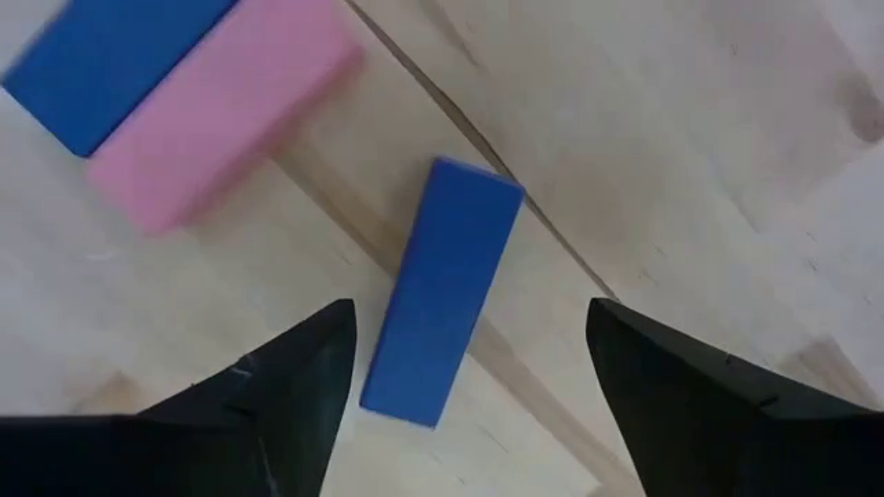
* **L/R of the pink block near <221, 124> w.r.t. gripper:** left
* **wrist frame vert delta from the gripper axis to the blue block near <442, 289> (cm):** up by 0.2
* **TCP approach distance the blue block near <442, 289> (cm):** 1.4
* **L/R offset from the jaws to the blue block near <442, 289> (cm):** left by 1.0
